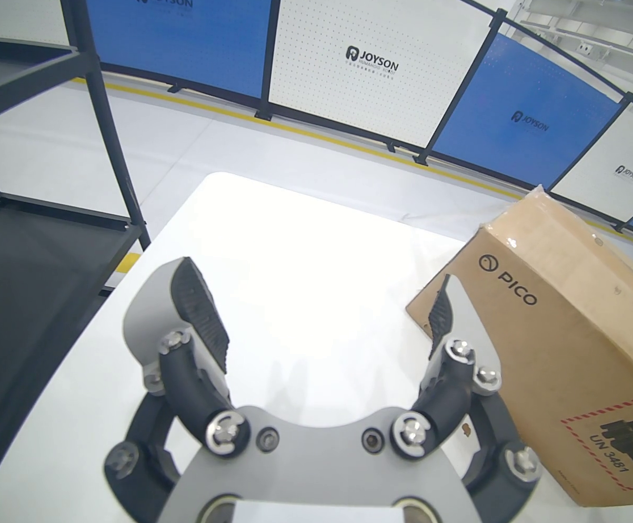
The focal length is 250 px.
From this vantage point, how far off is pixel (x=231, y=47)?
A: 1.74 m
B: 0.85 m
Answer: A
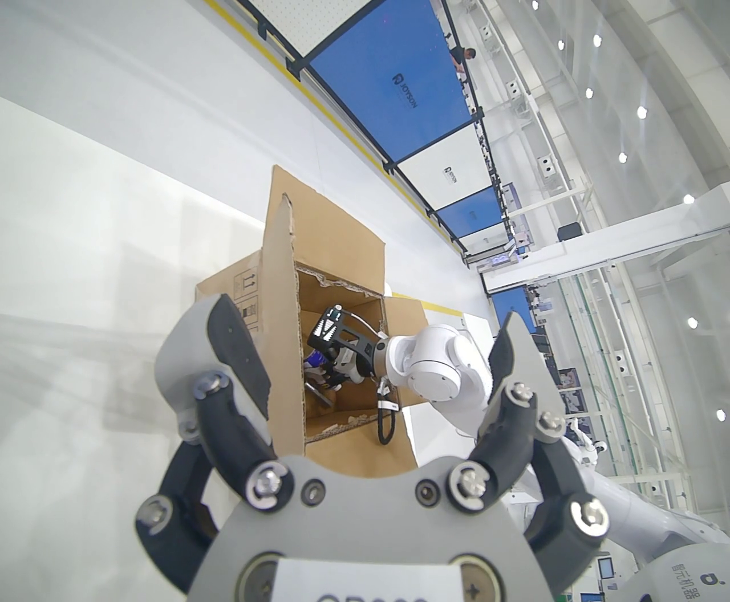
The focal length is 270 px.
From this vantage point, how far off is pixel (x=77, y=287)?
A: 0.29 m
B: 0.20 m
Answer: A
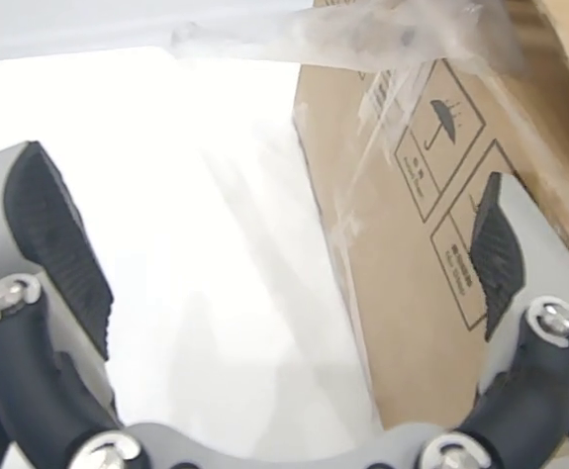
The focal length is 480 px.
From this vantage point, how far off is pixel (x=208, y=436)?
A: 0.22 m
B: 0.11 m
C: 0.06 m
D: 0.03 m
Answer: A
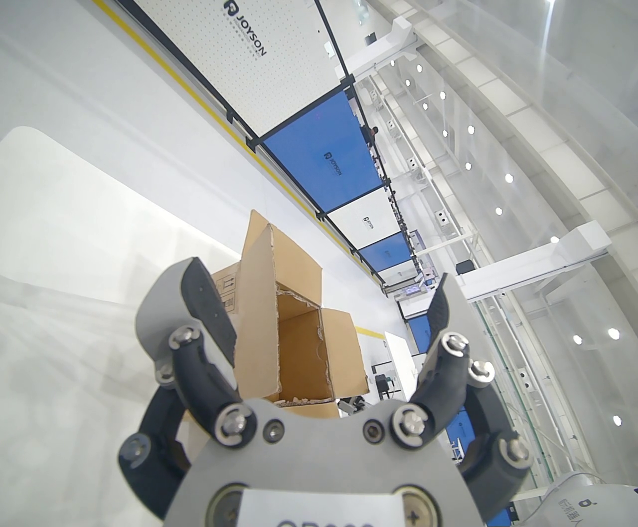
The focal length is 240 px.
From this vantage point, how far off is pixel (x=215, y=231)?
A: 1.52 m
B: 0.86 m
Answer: A
